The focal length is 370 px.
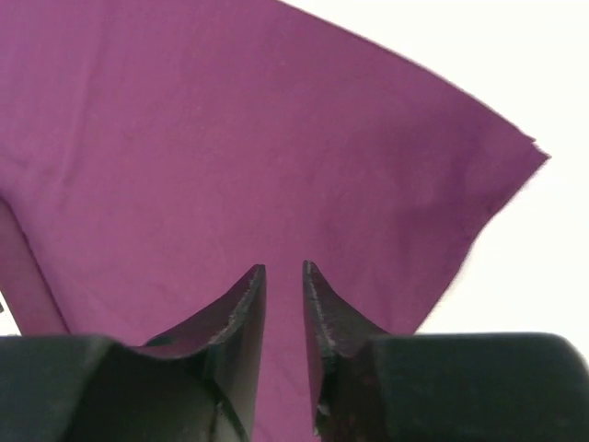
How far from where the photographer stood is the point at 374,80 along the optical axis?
20.2 cm

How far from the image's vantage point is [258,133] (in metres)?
0.24

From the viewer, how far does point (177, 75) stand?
25.7 cm

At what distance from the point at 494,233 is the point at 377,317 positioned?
8.5 cm

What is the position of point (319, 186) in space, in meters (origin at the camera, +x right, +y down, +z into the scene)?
(0.015, -0.023, 0.230)

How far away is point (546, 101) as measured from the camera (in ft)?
0.56

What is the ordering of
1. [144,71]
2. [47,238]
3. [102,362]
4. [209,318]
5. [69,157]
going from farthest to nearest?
[47,238], [69,157], [144,71], [209,318], [102,362]

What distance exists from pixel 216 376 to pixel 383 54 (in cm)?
18.8

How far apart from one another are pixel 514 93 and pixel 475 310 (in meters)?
0.12

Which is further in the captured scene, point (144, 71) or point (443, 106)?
point (144, 71)

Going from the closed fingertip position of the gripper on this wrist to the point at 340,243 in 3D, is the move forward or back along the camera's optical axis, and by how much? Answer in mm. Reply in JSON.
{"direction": "forward", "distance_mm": 83}

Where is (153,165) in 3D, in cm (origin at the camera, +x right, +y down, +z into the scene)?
(-11.3, -4.6, 28.6)

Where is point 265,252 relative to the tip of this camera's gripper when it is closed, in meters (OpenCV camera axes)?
(-0.017, 0.001, 0.109)

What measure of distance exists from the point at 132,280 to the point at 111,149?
11.6cm

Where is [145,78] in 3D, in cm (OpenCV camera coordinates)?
(-11.2, -10.8, 27.0)

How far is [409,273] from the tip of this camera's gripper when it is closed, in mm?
100

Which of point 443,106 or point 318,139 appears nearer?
point 443,106

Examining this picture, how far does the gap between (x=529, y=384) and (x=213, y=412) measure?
0.175ft

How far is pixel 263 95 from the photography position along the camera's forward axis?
232 mm

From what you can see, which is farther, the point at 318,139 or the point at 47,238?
the point at 47,238

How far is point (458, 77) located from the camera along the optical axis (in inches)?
7.26

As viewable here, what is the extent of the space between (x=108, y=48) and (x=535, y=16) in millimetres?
283

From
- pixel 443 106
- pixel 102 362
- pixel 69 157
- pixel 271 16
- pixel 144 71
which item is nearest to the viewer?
pixel 102 362

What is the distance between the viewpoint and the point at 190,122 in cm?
26.1

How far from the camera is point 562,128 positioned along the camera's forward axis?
171mm

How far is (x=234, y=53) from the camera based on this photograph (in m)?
0.23

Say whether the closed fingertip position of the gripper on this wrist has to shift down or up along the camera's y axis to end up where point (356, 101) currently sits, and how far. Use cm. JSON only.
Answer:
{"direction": "up", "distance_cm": 8.9}
